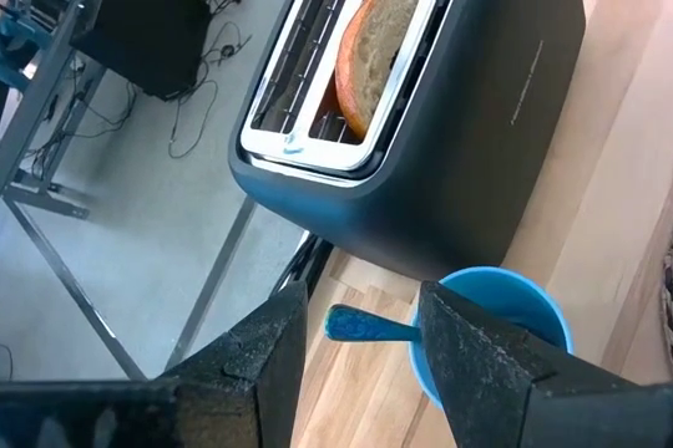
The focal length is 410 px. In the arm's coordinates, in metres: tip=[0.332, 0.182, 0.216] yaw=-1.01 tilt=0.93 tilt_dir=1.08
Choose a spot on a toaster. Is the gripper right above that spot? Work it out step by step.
Toaster: pixel (411, 193)
Going straight down, the gripper lands at: (519, 363)
Gap right in the image: about -0.006 m
Gap up in the image: about 0.062 m
Image right, in the arm's axes = (cos(yaw), sin(yaw)) = (cos(-1.01), sin(-1.01)) = (0.532, -0.847)
Image up, in the arm's axes = (-sin(yaw), cos(yaw)) = (0.847, 0.532)
Move = gap right * image right + gap up * image up = -0.006 * (0.532, -0.847) + 0.062 * (0.847, 0.532) = (0.049, 0.038) m
Goal = tip + move = (0.332, 0.182) + (0.049, 0.038) = (0.381, 0.220) m
Distance to move = sqrt(0.049^2 + 0.038^2) = 0.062 m
Lined up (within 0.02 m)? 0.062 >= 0.02, so no
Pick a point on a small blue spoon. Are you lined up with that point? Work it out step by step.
Small blue spoon: pixel (353, 325)
Going straight down, the gripper lands at: (519, 363)
Gap right in the image: about -0.049 m
Gap up in the image: about 0.009 m
Image right, in the arm's axes = (cos(yaw), sin(yaw)) = (cos(-1.01), sin(-1.01)) = (0.532, -0.847)
Image up, in the arm's axes = (-sin(yaw), cos(yaw)) = (0.847, 0.532)
Move = gap right * image right + gap up * image up = -0.049 * (0.532, -0.847) + 0.009 * (0.847, 0.532) = (-0.018, 0.046) m
Goal = tip + move = (0.332, 0.182) + (-0.018, 0.046) = (0.314, 0.228) m
Distance to move = sqrt((-0.018)^2 + 0.046^2) = 0.049 m
Lined up (within 0.02 m)? 0.049 >= 0.02, so no
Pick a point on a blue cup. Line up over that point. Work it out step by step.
Blue cup: pixel (496, 288)
Going straight down, the gripper lands at: (519, 363)
Gap right in the image: about 0.009 m (as if seen from straight overhead; perspective puts the point's pixel left of the landing spot)
Gap up in the image: about 0.033 m
Image right, in the arm's axes = (cos(yaw), sin(yaw)) = (cos(-1.01), sin(-1.01)) = (0.532, -0.847)
Image up, in the arm's axes = (-sin(yaw), cos(yaw)) = (0.847, 0.532)
Move = gap right * image right + gap up * image up = 0.009 * (0.532, -0.847) + 0.033 * (0.847, 0.532) = (0.033, 0.010) m
Goal = tip + move = (0.332, 0.182) + (0.033, 0.010) = (0.365, 0.192) m
Distance to move = sqrt(0.033^2 + 0.010^2) = 0.034 m
Lined up to begin with (within 0.02 m)? 0.034 >= 0.02, so no
